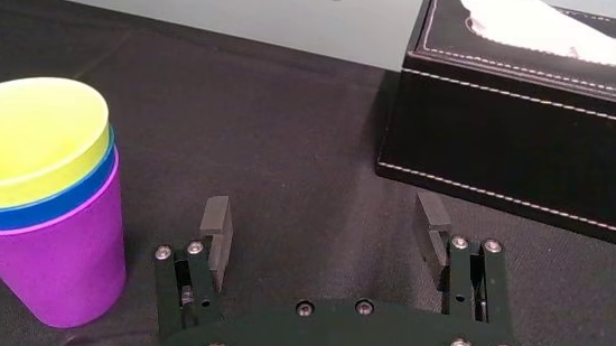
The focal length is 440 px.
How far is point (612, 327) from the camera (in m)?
0.225
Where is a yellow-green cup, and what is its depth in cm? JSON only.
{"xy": [15, 141], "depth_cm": 18.9}
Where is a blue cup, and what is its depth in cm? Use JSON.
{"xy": [33, 214], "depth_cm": 14.8}
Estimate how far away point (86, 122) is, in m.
0.189
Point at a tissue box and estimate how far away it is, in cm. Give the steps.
Position in the image: (522, 131)
Edge pixels: (509, 211), (554, 56)
Size in the image = √((554 - 509)² + (211 - 56)²) = 161 px
Physical size ≈ 10.0 cm
Distance from the camera = focal length · physical size / size in the image = 440 · 10.0 / 161 = 27.3 cm
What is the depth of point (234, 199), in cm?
27.7
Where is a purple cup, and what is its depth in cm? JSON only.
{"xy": [62, 264], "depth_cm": 17.0}
